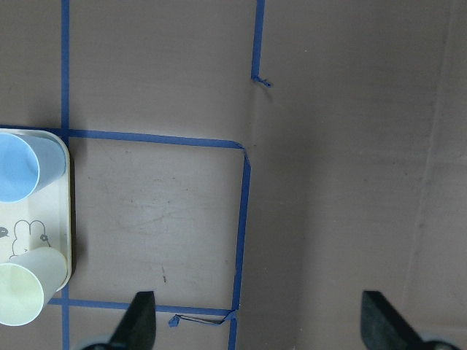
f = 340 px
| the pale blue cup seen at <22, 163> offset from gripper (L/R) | 29 centimetres left |
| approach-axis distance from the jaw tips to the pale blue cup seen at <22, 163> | 28 centimetres |
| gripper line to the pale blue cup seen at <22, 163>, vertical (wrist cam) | 4 centimetres up |
